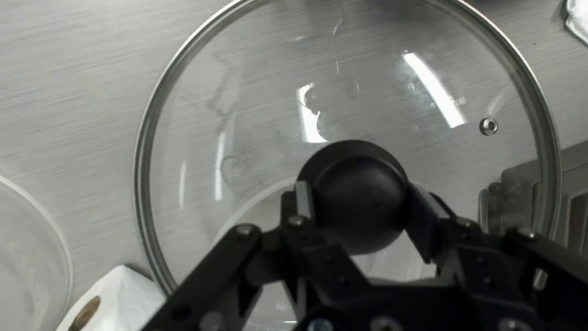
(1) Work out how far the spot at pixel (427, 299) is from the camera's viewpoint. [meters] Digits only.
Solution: 0.091
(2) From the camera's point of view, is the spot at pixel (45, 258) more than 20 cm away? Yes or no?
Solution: Yes
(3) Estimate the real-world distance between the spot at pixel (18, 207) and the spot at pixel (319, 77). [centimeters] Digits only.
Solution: 32.1
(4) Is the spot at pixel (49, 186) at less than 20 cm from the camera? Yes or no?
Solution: No
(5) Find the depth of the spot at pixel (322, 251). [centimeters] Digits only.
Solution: 10.1
